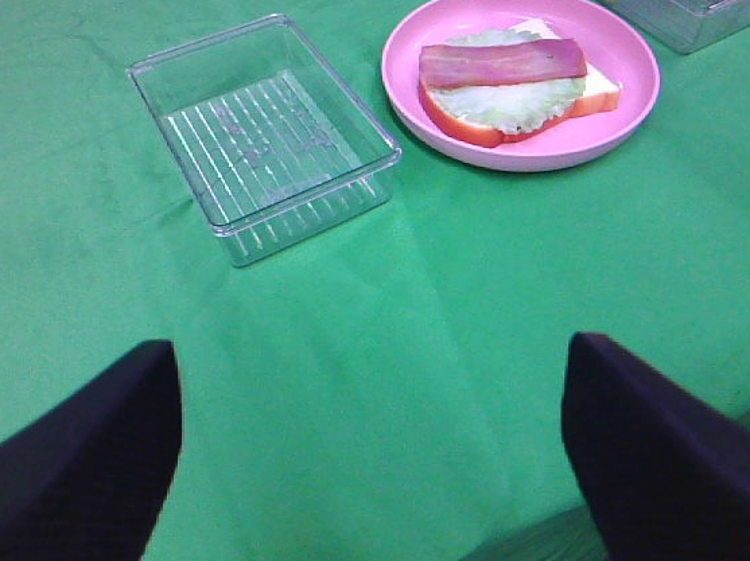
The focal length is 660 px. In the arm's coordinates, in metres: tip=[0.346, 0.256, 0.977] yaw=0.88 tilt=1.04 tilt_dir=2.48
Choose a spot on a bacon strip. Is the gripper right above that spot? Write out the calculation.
Bacon strip: at (447, 66)
Going straight down, the gripper lands: below the image
Gap right in the image: about 0.059 m
Gap up in the image: about 0.356 m
Image right, in the arm's axes = (cos(yaw), sin(yaw)) = (cos(0.88), sin(0.88)) = (0.637, 0.771)
Image up, in the arm's axes = (-sin(yaw), cos(yaw)) = (-0.771, 0.637)
Move = gap right * image right + gap up * image up = 0.059 * (0.637, 0.771) + 0.356 * (-0.771, 0.637) = (-0.237, 0.272) m
Goal = tip + move = (0.346, 0.256) + (-0.237, 0.272) = (0.109, 0.528) m
Distance to move = sqrt((-0.237)^2 + 0.272^2) = 0.361 m
Lined up (within 0.02 m)? 0.361 >= 0.02, so no
